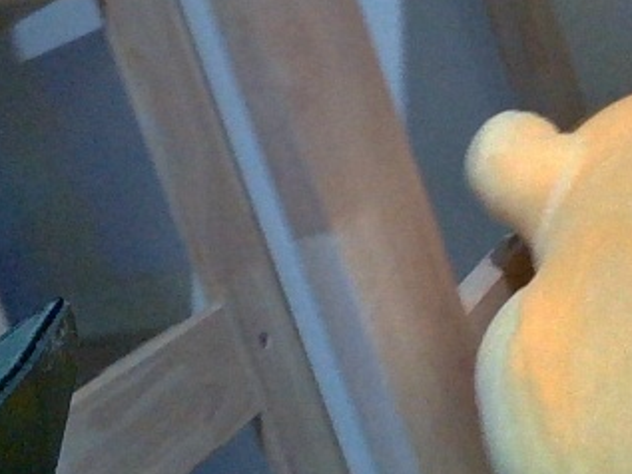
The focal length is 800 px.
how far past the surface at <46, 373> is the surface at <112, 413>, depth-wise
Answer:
About 43.7 centimeters.
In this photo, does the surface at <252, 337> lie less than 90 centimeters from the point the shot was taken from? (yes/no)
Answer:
Yes.
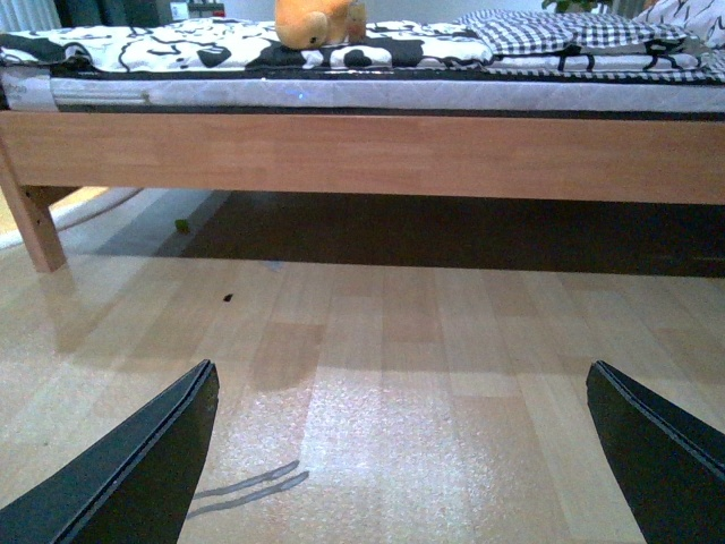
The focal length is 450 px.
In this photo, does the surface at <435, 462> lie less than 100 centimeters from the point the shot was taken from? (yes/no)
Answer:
Yes.
